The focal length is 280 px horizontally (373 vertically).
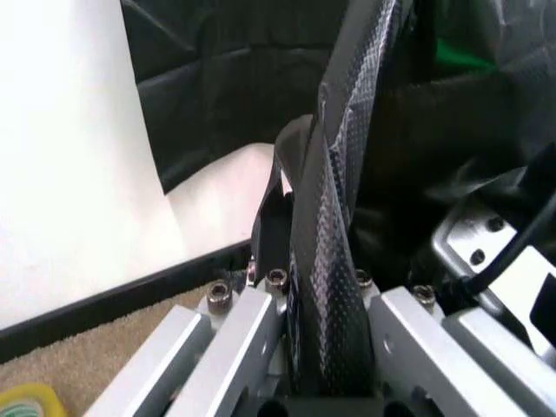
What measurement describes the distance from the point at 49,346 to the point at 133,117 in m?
0.329

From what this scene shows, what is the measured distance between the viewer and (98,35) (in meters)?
0.325

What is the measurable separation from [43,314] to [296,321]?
1.699ft

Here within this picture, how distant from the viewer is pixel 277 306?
98 mm

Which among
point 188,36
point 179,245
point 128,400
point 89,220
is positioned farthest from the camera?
point 179,245

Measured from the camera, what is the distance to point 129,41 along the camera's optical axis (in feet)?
0.983

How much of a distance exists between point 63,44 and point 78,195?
5.87 inches

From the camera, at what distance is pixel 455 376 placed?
0.198 ft

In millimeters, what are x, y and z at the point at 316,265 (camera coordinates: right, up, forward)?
(13, -13, 90)

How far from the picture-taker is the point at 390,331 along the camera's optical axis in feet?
0.265

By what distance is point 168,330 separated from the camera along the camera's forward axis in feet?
0.256

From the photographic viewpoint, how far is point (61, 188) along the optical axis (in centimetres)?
37.6

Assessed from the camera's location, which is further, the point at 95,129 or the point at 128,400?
the point at 95,129

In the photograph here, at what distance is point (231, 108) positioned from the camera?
41.9 cm

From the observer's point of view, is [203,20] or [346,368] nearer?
[346,368]

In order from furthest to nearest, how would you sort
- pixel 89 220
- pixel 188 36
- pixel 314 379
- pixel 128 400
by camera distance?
pixel 89 220 > pixel 188 36 > pixel 314 379 > pixel 128 400

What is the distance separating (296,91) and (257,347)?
38.7 centimetres

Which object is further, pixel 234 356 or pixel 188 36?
pixel 188 36

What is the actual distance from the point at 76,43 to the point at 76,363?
1.197 feet

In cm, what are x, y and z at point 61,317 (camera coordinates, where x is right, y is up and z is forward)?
(-34.8, -13.0, 45.2)

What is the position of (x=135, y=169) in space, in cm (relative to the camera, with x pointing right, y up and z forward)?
(-20.6, 4.4, 41.0)

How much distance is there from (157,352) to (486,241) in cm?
15.2

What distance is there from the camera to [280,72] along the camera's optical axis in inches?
16.19
